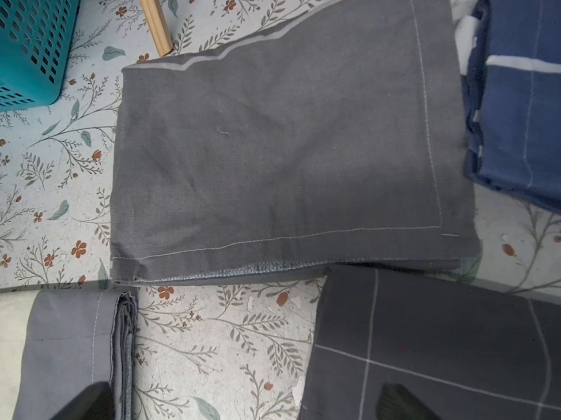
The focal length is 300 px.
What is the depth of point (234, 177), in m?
0.253
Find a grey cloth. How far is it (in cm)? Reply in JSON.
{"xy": [289, 157], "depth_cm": 23.9}
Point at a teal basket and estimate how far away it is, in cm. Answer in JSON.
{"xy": [0, 71], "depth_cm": 28.8}
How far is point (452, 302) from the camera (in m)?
0.186
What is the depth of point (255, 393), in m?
0.225
